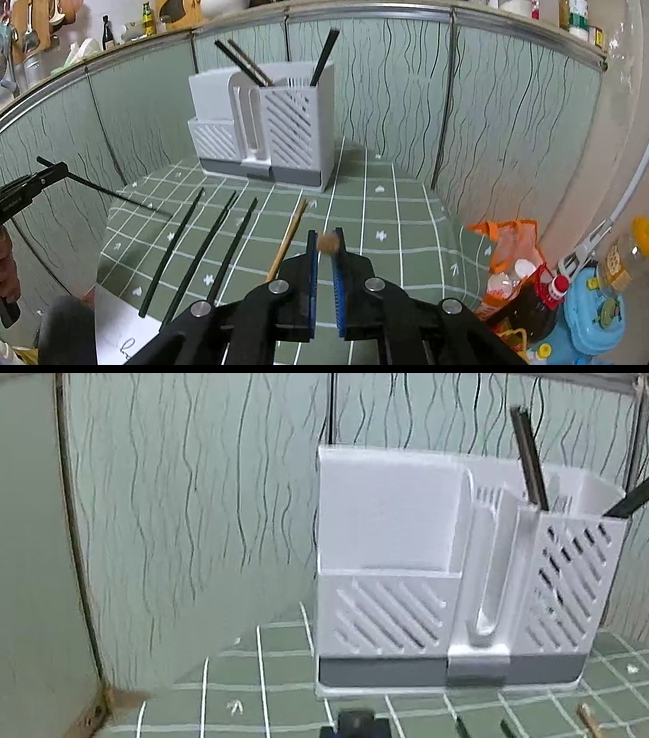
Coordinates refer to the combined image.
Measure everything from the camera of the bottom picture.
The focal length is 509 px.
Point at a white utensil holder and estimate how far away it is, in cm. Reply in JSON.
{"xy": [465, 586], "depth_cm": 37.1}
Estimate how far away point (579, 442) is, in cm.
64.9
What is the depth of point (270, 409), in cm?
67.2
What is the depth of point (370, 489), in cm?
34.8
